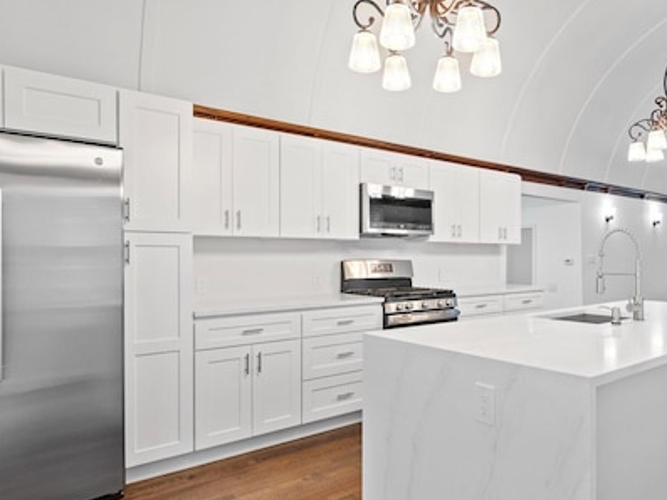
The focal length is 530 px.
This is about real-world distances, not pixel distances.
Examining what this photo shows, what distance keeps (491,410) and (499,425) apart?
0.05 meters

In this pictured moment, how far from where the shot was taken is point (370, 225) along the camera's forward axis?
460 cm

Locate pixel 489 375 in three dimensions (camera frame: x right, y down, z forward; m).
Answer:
(0.53, 0.42, 1.71)

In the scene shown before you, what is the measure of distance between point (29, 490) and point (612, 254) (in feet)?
25.1

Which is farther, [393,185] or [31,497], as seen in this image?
[393,185]

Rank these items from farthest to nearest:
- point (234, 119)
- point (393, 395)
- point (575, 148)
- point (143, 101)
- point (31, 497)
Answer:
point (575, 148) → point (234, 119) → point (143, 101) → point (31, 497) → point (393, 395)

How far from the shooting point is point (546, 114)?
598cm

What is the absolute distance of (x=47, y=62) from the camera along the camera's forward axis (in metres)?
3.37

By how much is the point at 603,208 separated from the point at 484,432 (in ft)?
22.5

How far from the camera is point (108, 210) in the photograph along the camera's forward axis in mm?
2913

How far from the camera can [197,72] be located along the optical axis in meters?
3.85

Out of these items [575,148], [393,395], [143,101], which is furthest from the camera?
[575,148]

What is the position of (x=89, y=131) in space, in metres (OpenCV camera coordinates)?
(-1.25, -0.62, 2.98)

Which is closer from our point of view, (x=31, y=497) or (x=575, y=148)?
(x=31, y=497)

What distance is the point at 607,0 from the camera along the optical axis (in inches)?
194

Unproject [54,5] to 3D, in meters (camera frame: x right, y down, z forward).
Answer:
(-1.55, -1.38, 3.27)

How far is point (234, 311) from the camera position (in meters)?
3.52

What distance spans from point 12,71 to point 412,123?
3.21m

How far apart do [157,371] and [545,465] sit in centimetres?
239

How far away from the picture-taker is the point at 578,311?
3053mm

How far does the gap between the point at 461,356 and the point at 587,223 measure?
6.26 metres

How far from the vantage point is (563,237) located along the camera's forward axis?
7242mm
